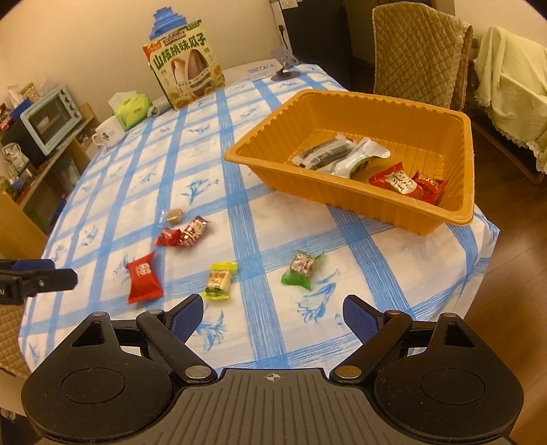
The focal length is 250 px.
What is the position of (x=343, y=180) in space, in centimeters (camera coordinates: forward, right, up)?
(22.1, 6.4, 5.0)

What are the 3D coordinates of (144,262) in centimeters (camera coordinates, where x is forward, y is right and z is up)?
(28.3, -15.5, -3.1)

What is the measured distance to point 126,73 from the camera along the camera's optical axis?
108.3 centimetres

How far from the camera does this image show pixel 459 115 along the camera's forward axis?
248 mm

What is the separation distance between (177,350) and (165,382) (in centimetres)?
1.6

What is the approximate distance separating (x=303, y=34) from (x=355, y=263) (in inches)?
43.88

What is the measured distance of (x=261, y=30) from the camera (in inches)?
41.44

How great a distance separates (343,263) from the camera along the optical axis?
0.803 ft

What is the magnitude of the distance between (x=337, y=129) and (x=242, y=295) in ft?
0.992

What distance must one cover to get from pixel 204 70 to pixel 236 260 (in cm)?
67.3

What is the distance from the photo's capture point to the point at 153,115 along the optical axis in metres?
0.735

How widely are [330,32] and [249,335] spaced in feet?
4.020

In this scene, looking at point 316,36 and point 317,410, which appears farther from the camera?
point 316,36

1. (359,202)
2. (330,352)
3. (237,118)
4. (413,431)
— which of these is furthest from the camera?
(237,118)

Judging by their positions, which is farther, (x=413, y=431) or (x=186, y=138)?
(x=186, y=138)

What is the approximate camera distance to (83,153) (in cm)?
109.0

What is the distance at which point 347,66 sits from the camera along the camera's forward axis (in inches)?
38.63

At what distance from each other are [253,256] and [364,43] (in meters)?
3.268

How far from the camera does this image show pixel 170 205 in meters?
0.376

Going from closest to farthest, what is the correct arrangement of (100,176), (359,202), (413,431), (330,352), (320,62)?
(413,431)
(330,352)
(359,202)
(100,176)
(320,62)

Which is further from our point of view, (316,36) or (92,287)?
(316,36)

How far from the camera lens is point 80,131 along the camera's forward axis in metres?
1.095

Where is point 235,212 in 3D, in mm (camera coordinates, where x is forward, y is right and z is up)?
(327, -48, 32)
